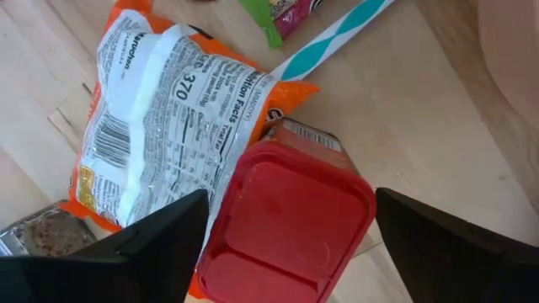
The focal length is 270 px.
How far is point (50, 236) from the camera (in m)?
0.180
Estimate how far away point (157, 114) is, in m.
0.127
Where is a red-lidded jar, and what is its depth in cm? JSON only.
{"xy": [286, 220], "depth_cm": 9.2}
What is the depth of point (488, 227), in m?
0.162
